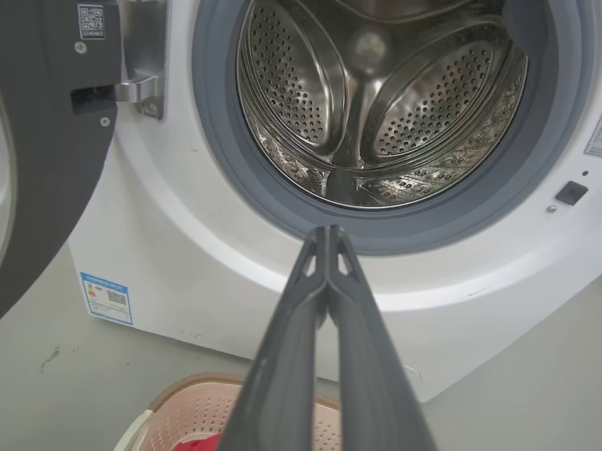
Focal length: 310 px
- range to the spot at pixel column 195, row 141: 32 centimeters.
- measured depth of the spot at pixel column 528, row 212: 30 centimeters.
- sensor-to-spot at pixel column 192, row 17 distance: 25 centimeters.
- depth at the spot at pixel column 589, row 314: 93 centimeters.
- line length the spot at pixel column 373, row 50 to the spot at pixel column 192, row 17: 42 centimeters.
